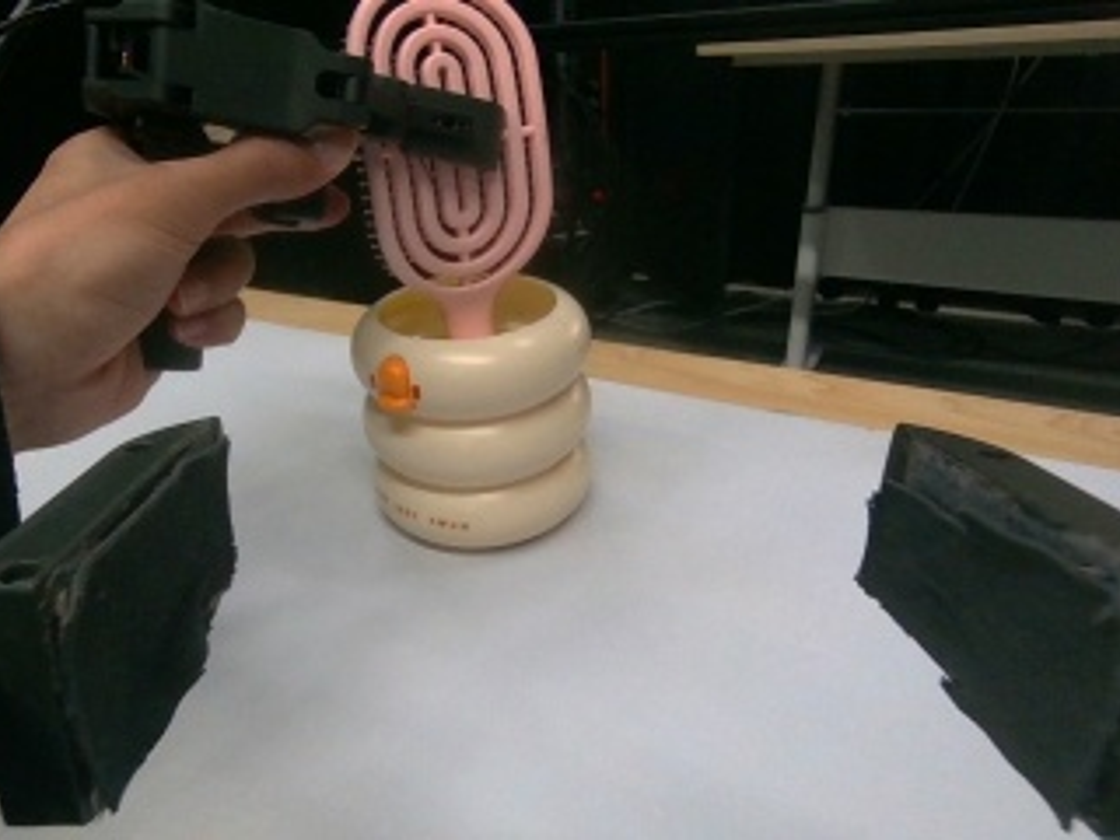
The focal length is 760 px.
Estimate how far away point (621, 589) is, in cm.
30.5
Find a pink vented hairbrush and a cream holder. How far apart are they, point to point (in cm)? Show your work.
Pink vented hairbrush: pixel (460, 215), depth: about 29.4 cm
Cream holder: pixel (481, 400), depth: about 29.5 cm
Offset in the image plane: about 7.2 cm
Depth offset = 29.5 - 29.4 = 0.1 cm
Total distance = sqrt(offset in the image plane^2 + depth offset^2) = sqrt(7.2^2 + 0.1^2) = 7.2 cm
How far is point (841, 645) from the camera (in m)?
0.270
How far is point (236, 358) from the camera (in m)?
0.547
